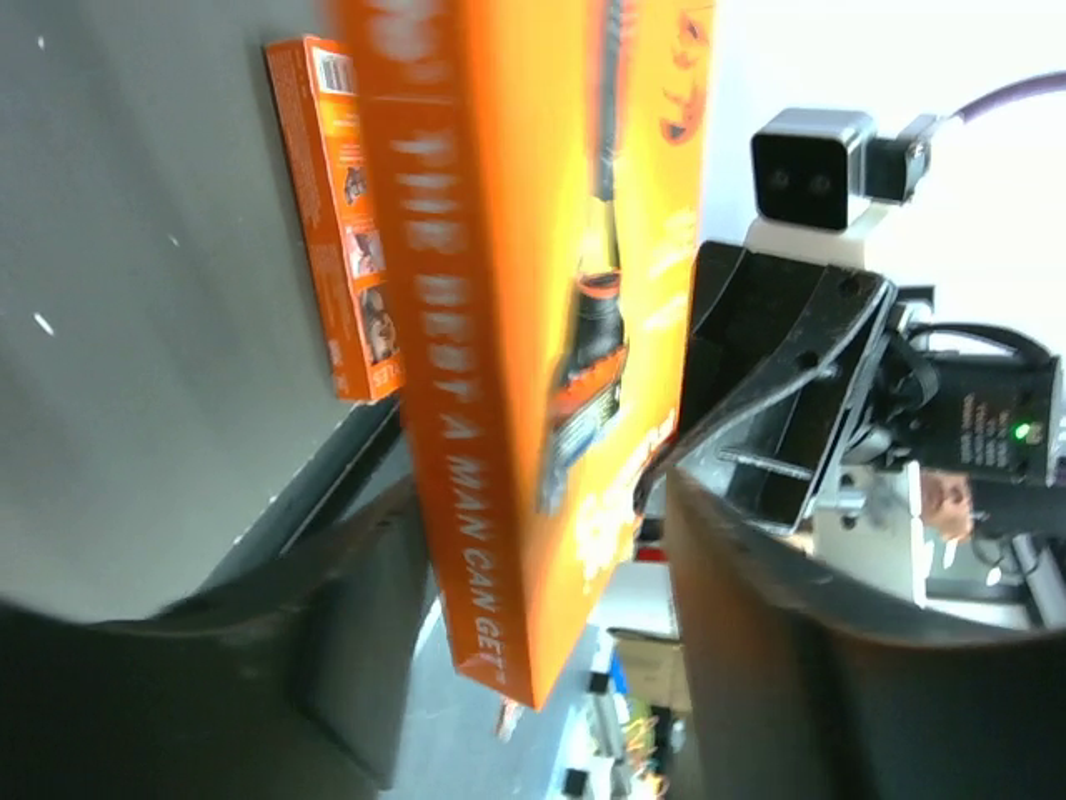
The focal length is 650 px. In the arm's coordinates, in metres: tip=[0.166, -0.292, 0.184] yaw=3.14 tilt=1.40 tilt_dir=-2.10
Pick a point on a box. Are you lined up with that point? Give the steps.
Box: at (312, 79)
Going straight down, the gripper lands at: (545, 484)
Offset right in the image ≈ 0.074 m, after correcting for the viewing angle (in raw pixels, the point is left of the landing spot)
Offset up in the image ≈ 0.184 m
Image right, in the arm's axes = (cos(yaw), sin(yaw)) = (cos(3.14), sin(3.14)) = (-1.000, 0.002)
Image up, in the arm's axes = (-sin(yaw), cos(yaw)) = (-0.002, -1.000)
Move = offset right × image right + offset up × image up = 0.074 × (-1.000, 0.002) + 0.184 × (-0.002, -1.000) = (-0.074, -0.184) m
Target = tip + move = (0.166, -0.292) + (-0.074, -0.184) = (0.092, -0.476) m
Distance to move = √((-0.074)² + (-0.184)²) = 0.198 m
Lined up (within 0.02 m)? 0.198 ≥ 0.02, so no
